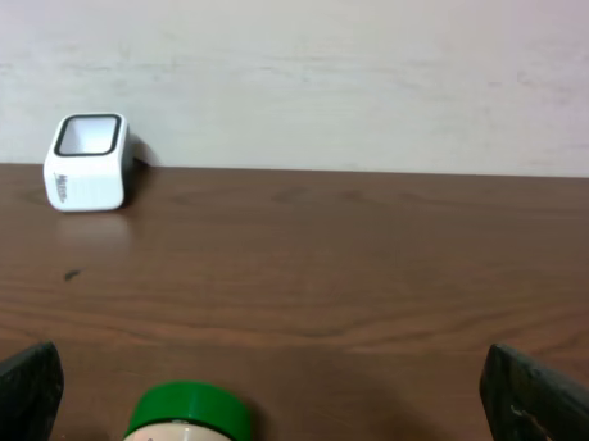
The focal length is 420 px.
**What side-to-side motion aligns the claw with the jar at pixel 189,427? (Unit: metres)**
left 0.036

**How far must the jaws travel forward to reach the level of the jar at pixel 189,427? (Unit: metres) Just the number.**
0.065

